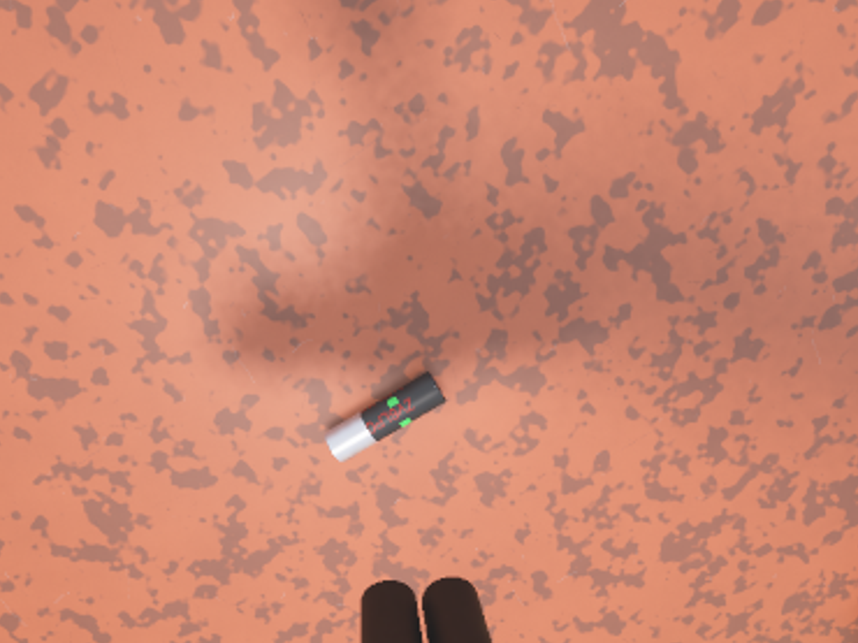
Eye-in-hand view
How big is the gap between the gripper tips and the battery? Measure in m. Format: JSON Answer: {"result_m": 0.105}
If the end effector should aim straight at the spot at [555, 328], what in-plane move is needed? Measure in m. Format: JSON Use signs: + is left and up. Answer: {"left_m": -0.068, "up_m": 0.028}
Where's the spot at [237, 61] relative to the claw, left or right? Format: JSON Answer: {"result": "left"}
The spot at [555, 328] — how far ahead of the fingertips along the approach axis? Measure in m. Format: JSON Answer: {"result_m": 0.119}
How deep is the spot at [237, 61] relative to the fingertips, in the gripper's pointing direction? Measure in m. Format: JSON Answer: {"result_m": 0.120}
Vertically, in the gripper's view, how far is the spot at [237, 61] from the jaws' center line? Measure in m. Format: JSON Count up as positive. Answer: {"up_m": 0.123}
